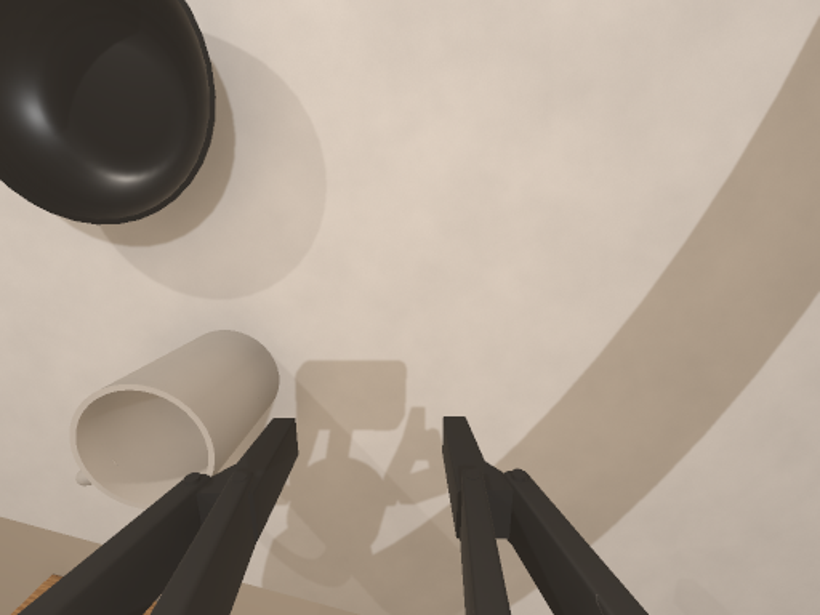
Operator: What two moves in the plane at right angles to the fingers would put the TCP in line with the point at (415, 332)? I need it in millimeters. A rough figure will do.
Robot: right 23, then up 19
Operator: the move, not forward, that aims the claw at the bowl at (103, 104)? I need it in millimeters. A rough figure will do.
Robot: left 159, then up 158
Operator: Robot, is the mug under 90 millimetres from your finger tips?
Robot: No
Operator: Looking at the wrist camera feed, what's the up/down separation between the point at (586, 120) and the gripper's pointing line? I need it in millimeters. A rough figure will do.
Robot: up 150
